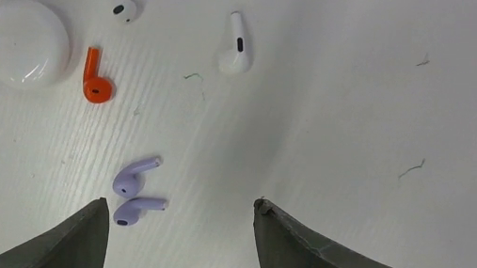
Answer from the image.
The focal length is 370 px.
Query: Which direction, left or right, aligns the end effector with the lavender earbud at (127, 214)? Use a full sentence.
Result: Aligning the TCP with the lavender earbud at (127, 214) requires a shift to the left.
Query: Along the gripper's pointing direction, would the lavender earbud at (127, 214) lie beyond a 60 millimeters advance?
Result: nope
